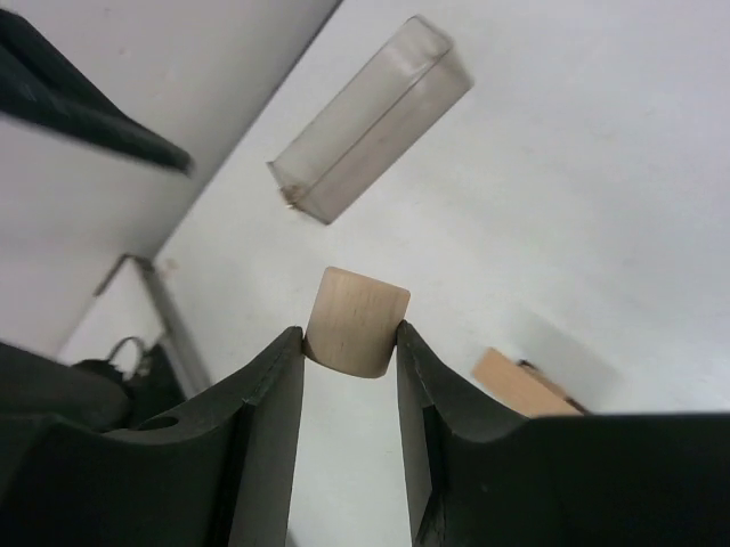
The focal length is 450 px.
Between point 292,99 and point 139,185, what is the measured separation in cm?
29.4

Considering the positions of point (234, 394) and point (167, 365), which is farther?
point (167, 365)

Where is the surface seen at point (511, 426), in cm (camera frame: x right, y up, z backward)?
(2.1, -2.2, -6.6)

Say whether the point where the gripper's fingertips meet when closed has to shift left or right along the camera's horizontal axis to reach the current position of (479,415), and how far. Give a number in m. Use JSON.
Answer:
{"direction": "right", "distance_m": 0.024}

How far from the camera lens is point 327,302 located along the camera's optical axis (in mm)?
140

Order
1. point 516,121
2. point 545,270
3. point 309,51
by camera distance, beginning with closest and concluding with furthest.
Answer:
point 545,270 → point 516,121 → point 309,51

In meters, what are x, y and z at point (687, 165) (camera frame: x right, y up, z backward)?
(0.244, 0.085, -0.340)

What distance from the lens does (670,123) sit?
14.02 inches

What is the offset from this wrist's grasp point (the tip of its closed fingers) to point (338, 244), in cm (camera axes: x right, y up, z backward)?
(-2.7, 5.6, -35.9)

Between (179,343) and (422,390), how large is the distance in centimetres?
58.8

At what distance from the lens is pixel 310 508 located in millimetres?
426

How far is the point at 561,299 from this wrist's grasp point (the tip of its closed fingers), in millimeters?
267

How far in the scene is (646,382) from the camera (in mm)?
314

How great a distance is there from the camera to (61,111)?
0.11 meters

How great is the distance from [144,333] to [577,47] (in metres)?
0.66

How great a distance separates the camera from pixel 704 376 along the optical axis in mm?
297

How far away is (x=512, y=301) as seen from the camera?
38.2 centimetres

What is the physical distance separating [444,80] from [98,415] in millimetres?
498

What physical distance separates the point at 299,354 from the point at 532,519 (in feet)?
0.32

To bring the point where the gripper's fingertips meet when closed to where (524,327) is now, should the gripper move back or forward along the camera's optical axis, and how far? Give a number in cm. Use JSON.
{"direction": "forward", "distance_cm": 22.1}

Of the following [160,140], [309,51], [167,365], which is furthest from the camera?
[309,51]

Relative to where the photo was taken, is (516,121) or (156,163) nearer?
(156,163)

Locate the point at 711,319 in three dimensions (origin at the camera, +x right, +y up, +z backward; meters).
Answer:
(0.235, -0.029, -0.304)

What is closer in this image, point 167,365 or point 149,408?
point 149,408

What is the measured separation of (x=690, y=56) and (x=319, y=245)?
384 mm

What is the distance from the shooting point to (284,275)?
54.1 centimetres

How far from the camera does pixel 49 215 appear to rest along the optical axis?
0.67 metres
